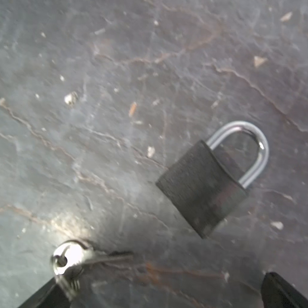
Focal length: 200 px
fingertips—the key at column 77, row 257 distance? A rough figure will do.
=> Straight-line range from the fingertips to the key at column 77, row 257: 46 millimeters.
